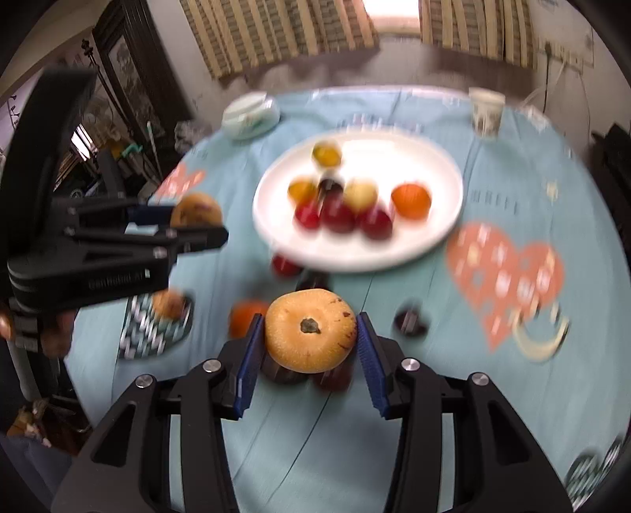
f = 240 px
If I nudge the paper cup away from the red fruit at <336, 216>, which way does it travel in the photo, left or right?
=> right
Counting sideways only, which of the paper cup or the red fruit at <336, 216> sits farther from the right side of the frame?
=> the red fruit
